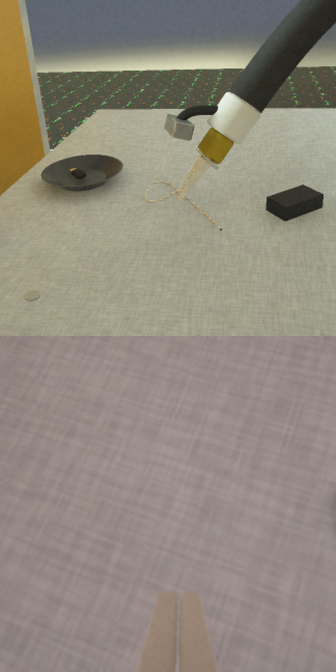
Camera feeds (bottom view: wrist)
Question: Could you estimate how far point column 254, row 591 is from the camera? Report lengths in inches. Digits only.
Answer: 4.6

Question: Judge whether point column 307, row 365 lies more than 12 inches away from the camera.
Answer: Nope.

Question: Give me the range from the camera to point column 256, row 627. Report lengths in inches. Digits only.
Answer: 4.5

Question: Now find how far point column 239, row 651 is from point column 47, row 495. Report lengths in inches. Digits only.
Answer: 3.5

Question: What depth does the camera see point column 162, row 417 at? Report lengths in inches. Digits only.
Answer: 5.6

